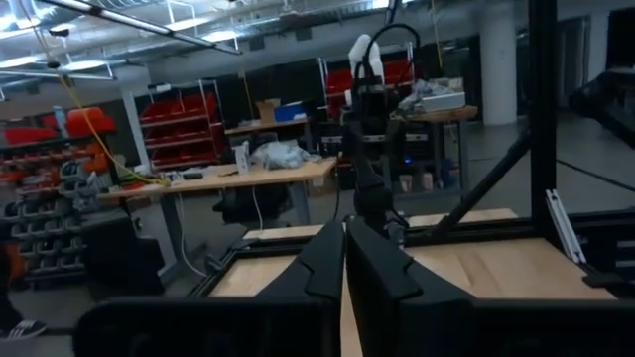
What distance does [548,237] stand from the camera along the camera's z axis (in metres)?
0.71

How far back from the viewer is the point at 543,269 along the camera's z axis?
2.019 ft

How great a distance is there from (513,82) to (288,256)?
5.05 m

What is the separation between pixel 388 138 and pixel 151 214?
373.5 cm

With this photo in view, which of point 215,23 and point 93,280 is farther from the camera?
point 215,23

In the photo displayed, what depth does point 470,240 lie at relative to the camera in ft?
2.48

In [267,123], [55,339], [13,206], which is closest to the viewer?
[55,339]

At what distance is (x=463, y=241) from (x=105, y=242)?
2.33 m

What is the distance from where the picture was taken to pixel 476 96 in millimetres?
4764

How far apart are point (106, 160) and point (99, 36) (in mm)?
2788

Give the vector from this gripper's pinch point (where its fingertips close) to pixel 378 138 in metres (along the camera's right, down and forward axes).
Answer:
(0.084, -0.089, 0.411)

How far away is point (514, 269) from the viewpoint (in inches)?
24.75

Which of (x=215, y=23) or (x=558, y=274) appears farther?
(x=215, y=23)

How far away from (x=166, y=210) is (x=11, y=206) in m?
1.26

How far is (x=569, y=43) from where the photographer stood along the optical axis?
14.410 ft

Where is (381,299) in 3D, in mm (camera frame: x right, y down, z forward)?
(13, 26, 70)

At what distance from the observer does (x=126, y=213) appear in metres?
2.32

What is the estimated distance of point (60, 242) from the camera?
2.66m

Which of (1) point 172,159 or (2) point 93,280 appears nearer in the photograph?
(2) point 93,280

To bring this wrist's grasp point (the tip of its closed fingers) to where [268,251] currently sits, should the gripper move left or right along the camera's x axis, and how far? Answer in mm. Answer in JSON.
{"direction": "left", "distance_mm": 146}

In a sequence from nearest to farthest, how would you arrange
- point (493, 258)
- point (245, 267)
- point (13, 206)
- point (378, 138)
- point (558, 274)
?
point (378, 138), point (558, 274), point (493, 258), point (245, 267), point (13, 206)

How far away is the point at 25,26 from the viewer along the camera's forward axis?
12.562 ft

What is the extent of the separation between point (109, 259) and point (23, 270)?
49.09 inches

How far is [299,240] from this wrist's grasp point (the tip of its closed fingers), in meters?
0.79

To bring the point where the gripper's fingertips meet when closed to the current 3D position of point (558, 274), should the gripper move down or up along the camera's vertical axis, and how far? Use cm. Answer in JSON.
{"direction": "down", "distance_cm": 15.4}

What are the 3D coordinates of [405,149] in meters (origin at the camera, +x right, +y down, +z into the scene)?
(0.142, -0.054, 0.538)

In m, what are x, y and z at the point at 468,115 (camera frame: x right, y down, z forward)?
(1.115, -0.496, 2.399)
